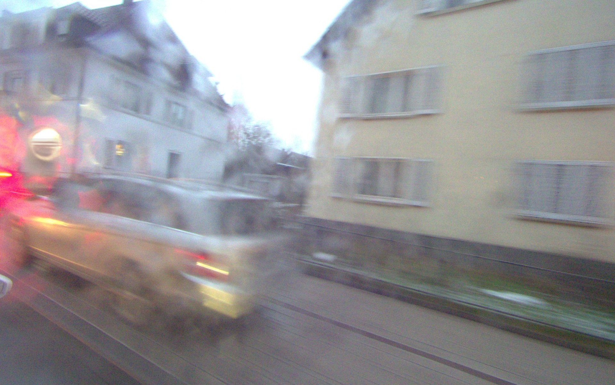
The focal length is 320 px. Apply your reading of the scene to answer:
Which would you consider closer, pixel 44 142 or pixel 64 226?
pixel 64 226

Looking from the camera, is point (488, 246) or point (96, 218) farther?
point (488, 246)

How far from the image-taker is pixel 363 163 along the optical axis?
33.3ft

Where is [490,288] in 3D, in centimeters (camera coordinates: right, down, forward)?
(328, 151, 571)

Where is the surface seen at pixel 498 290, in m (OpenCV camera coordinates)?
(3.42, 1.55, 5.71)

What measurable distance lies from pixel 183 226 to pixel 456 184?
7170mm

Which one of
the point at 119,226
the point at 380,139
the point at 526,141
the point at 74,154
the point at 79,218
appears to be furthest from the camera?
the point at 74,154

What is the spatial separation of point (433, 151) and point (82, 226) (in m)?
7.81

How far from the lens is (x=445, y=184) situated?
827 cm

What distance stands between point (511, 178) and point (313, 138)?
18.8 ft

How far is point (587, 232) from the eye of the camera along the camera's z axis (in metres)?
6.65

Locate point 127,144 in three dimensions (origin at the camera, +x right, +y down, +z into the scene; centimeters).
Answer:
(-1104, -332, 1918)

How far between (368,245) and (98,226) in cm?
684

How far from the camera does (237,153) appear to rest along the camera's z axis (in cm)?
660

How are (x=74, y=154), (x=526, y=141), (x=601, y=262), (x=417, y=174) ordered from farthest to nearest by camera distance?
(x=74, y=154), (x=417, y=174), (x=526, y=141), (x=601, y=262)

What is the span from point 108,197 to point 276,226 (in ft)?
6.54

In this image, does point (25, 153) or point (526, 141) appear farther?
point (25, 153)

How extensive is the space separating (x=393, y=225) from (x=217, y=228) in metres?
6.92

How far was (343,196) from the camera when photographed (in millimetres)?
9832

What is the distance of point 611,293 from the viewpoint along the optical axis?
560cm

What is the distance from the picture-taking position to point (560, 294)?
18.0 feet

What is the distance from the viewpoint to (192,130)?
23748mm

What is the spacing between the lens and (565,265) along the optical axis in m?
6.14
